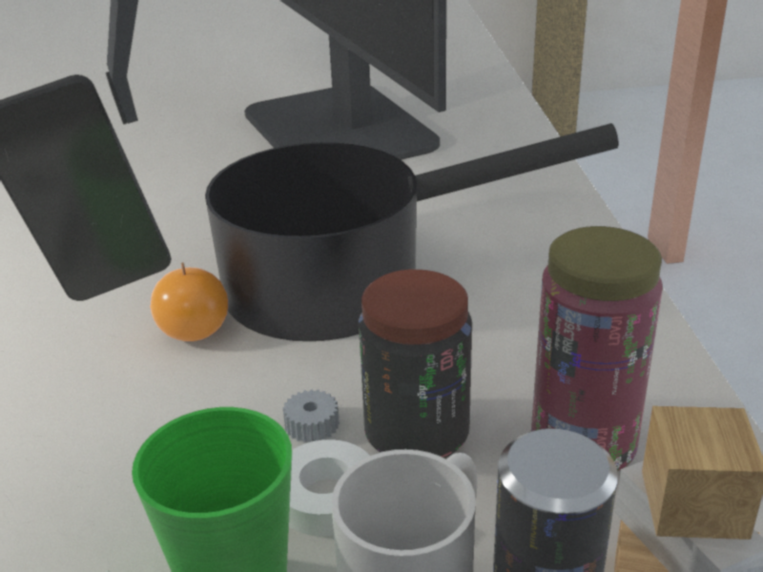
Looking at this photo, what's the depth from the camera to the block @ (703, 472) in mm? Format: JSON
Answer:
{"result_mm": 436}
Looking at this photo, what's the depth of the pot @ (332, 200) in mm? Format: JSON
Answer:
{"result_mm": 842}
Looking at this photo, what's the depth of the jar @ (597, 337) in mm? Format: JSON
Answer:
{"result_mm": 529}
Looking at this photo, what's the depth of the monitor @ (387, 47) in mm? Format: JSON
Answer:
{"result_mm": 883}
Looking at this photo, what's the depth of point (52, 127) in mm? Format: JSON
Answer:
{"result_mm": 506}
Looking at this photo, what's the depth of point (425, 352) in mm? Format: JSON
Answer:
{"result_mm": 555}
